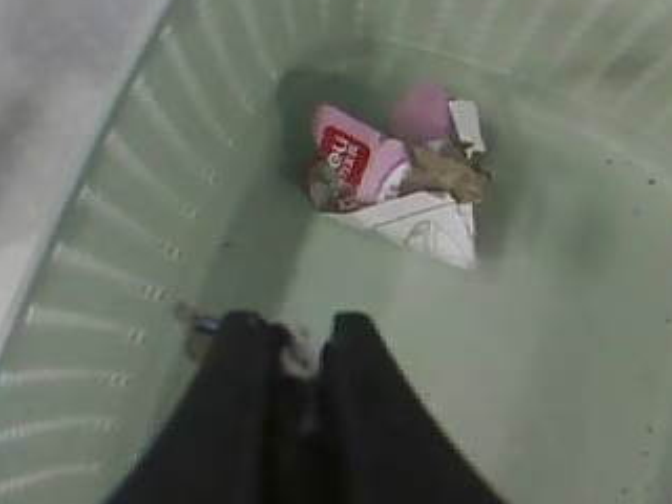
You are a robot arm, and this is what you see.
1. the depth at point 87,477?
[A] 24.6 in
[B] 9.2 in
[C] 15.1 in
[D] 40.2 in
B
2. How far back from the lens is point 101,305?
[A] 35.6 in
[B] 17.4 in
[C] 8.5 in
C
3. Given point 425,385 and point 89,288, return the one closer to the camera.
[A] point 425,385
[B] point 89,288
B
4. Point 183,463 closer than point 5,85?
[A] Yes
[B] No
A
5. Range to point 17,238?
[A] 2.5 in
[B] 5.1 in
[C] 10.5 in
C
6. Measure the straight-line distance from point 17,238 to point 87,477.
[A] 1.3 in
[B] 5.7 in
[C] 0.6 in
[D] 2.7 in
D
